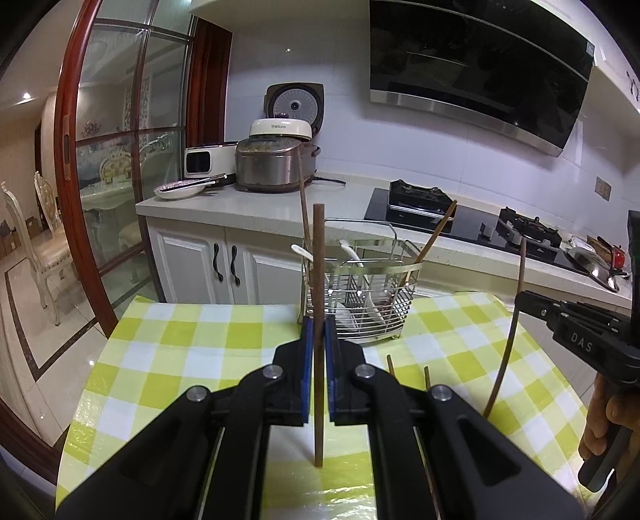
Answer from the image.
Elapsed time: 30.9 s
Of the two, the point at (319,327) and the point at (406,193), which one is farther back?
the point at (406,193)
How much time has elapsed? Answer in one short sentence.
The elapsed time is 30.9 s.
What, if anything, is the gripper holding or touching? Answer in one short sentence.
The gripper seems to be holding a thin brown stick between its jaws.
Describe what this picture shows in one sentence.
A black gripper reaches over a table with a yellow and white checked cloth and a wire basket on it, in a kitchen with a white counter, a stove and a range hood.
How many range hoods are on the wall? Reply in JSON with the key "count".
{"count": 1}
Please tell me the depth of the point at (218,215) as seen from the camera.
approximately 60.3 centimeters
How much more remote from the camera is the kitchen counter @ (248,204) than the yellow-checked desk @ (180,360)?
approximately 36.6 centimeters
